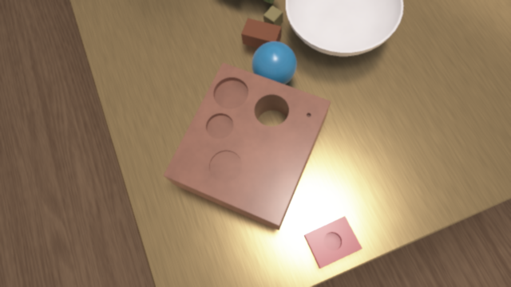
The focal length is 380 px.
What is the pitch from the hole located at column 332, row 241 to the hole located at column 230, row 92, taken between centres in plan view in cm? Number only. 24.8
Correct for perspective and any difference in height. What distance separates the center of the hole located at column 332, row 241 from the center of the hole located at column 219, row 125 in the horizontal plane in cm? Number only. 21.7
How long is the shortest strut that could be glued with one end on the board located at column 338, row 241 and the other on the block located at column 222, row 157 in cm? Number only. 3.3
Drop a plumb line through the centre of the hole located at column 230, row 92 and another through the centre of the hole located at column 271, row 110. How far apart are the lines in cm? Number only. 6.5
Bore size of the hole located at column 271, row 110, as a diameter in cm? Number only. 4.9
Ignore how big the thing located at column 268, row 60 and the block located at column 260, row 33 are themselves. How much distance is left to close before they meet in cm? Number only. 1.0
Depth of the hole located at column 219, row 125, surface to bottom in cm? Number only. 0.8
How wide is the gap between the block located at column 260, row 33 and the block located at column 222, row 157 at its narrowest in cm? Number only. 7.2
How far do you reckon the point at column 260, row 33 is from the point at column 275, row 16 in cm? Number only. 4.2
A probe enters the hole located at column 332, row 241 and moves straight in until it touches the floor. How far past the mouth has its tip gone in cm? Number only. 1.0
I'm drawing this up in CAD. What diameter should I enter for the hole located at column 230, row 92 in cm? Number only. 5.1
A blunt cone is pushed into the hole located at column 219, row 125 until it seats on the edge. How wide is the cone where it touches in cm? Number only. 3.9
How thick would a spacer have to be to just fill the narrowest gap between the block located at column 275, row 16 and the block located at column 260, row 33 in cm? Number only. 0.5
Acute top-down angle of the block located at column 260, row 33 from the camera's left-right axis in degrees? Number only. 19
